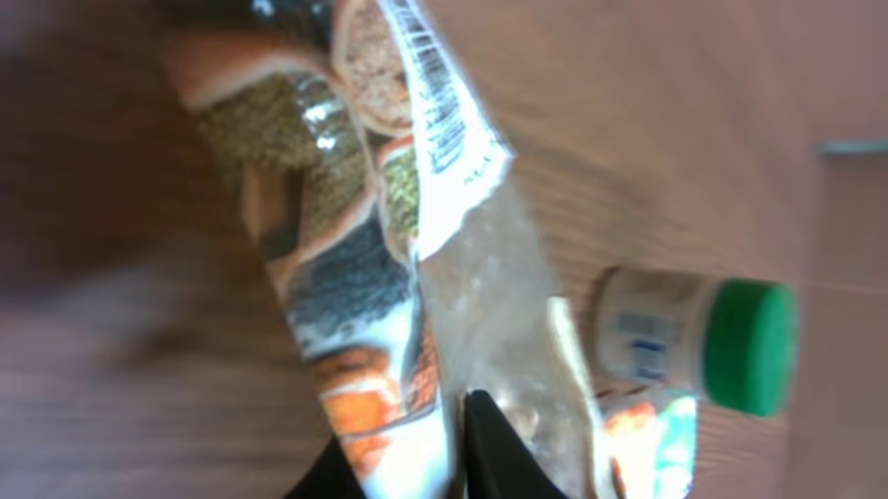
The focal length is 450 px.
Depth reading at the green-lidded jar?

Close to 213 mm.

will need to grip the green-lidded jar, how wide is it

About 58 mm, judging by the image.

